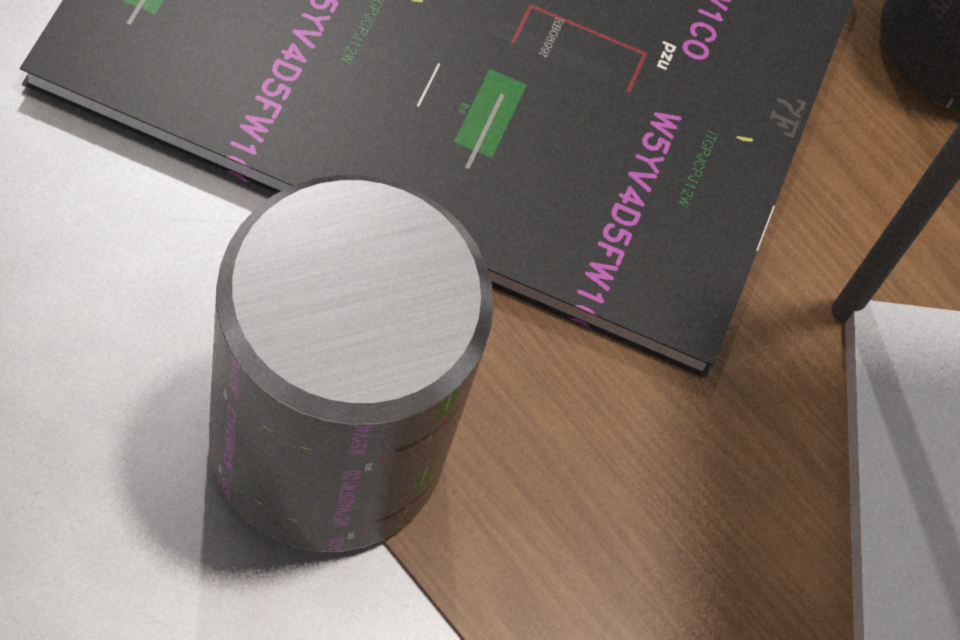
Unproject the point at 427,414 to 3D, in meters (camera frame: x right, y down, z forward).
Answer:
(-0.014, 0.025, 0.506)

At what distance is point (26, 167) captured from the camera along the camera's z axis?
637 mm

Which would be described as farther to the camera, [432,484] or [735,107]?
[735,107]

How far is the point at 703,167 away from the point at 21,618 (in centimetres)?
27.0

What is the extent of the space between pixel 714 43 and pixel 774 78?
25 mm

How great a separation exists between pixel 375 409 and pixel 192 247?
16.0 cm

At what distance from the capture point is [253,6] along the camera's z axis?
661 millimetres

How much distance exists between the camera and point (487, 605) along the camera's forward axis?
0.592 meters

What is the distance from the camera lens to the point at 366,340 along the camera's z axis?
503 millimetres

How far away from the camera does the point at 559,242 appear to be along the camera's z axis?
63.9 cm

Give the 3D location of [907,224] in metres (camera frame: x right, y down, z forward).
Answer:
(0.132, -0.029, 0.592)

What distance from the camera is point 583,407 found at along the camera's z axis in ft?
2.052

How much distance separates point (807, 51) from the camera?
0.687 meters

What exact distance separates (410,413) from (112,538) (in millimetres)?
134

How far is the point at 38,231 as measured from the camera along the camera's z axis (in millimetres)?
627

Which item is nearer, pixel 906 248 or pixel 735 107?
pixel 906 248

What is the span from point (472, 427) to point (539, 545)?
1.74 inches

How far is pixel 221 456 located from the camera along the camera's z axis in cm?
57.0

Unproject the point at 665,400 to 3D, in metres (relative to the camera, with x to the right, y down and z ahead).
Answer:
(0.061, 0.026, 0.631)

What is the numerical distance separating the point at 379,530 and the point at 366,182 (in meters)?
0.116
